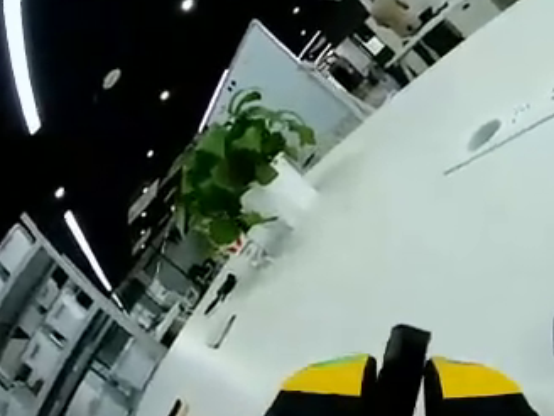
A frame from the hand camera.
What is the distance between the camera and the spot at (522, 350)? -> 11.3 cm.
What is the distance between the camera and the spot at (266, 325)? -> 46.7 cm.
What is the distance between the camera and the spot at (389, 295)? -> 24.5 cm.
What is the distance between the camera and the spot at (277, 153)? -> 74.4 cm.
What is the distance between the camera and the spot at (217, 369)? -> 53.4 cm.
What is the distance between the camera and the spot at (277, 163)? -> 74.6 cm.
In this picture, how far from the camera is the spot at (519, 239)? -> 15.9 cm.
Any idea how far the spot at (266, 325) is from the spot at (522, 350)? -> 38.5 cm.
